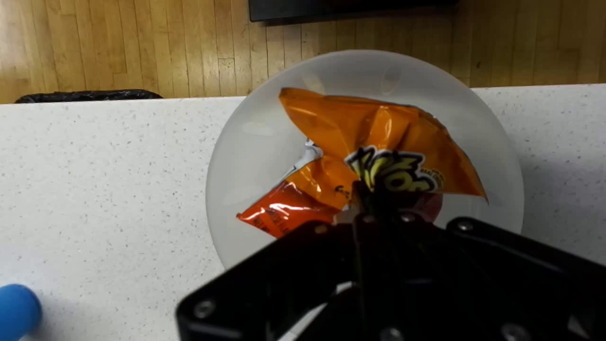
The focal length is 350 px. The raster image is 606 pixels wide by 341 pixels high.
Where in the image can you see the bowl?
(232,166)

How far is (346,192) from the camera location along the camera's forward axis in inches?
6.62

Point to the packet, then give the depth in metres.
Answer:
(339, 122), 0.159 metres

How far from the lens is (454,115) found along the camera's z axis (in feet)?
0.749

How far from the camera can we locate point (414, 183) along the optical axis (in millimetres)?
157

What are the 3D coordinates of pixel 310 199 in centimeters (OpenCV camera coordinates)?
(0.2, 1.7, 17.7)

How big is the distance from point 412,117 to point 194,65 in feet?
3.905

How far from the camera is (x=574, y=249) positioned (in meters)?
0.286

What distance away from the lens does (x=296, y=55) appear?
3.759 feet

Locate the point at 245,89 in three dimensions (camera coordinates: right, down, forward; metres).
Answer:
(-0.208, -0.266, 1.195)

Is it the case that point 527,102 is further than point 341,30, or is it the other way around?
point 341,30

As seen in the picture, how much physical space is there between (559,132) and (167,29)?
1235 mm

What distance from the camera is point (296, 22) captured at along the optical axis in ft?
3.634

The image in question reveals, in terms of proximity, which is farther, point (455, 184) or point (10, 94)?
point (10, 94)

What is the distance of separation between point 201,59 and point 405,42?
686mm

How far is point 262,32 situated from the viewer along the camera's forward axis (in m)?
1.150

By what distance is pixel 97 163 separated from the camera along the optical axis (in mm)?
346

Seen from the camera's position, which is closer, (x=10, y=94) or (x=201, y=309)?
(x=201, y=309)

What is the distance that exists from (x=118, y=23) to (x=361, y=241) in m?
1.413
